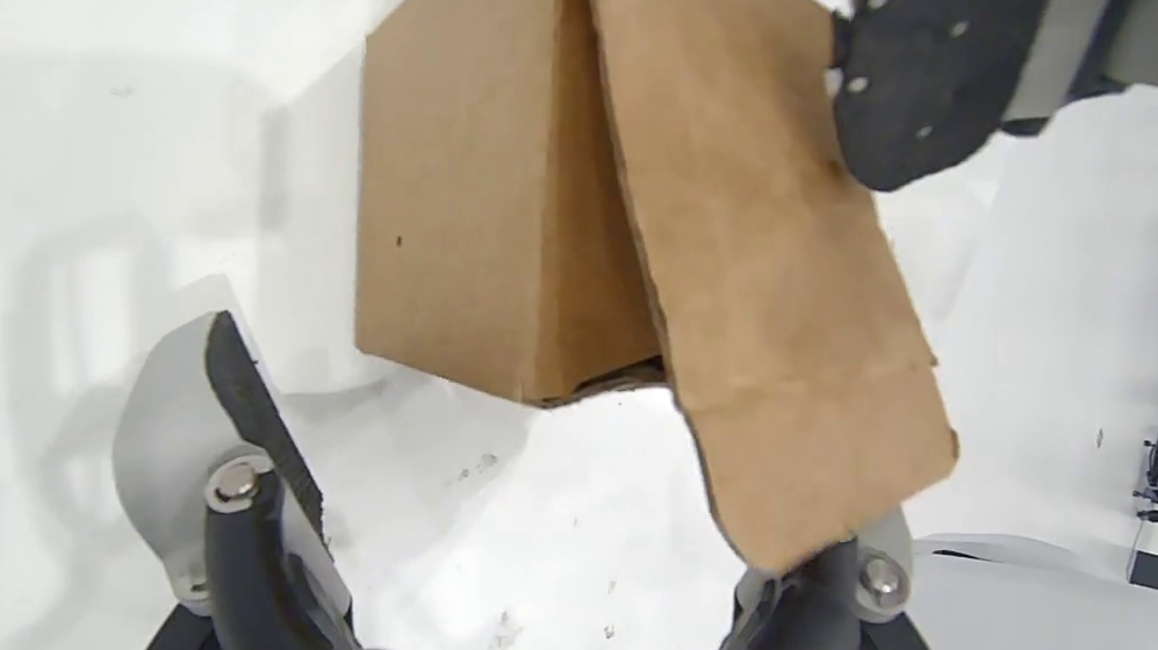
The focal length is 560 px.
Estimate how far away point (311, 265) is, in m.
0.136
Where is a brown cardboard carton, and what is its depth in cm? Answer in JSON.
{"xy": [605, 185], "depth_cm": 7.5}
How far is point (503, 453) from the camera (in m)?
0.171
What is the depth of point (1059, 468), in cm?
305.8
